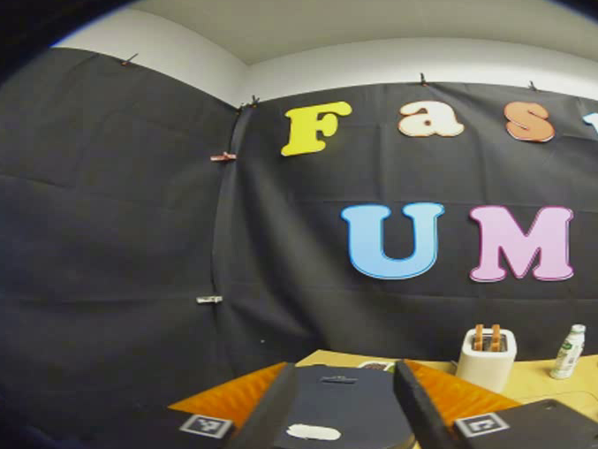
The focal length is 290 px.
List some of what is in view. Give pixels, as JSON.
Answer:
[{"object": "dark-lidded rice cooker", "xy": [344, 426]}]

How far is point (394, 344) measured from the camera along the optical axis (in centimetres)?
79.3

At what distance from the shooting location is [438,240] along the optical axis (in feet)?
2.613

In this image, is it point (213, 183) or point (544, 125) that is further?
point (213, 183)

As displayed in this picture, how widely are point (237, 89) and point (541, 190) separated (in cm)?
161.1

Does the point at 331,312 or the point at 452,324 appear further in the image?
the point at 331,312

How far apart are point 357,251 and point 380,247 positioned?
7.8 cm

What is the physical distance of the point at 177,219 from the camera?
1.004 m

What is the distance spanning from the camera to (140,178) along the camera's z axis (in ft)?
2.891

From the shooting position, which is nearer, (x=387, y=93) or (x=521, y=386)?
(x=521, y=386)

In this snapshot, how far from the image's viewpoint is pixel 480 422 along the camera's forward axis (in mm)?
48

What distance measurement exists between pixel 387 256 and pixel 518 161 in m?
0.597

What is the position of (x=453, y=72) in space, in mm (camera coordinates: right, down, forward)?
(607, -760, 903)

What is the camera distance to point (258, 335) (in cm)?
102.6

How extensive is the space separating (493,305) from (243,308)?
0.916 metres

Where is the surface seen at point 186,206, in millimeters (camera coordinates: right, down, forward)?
(-442, -87, 1046)

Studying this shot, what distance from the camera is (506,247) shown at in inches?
27.19

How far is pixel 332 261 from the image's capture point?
3.089 feet
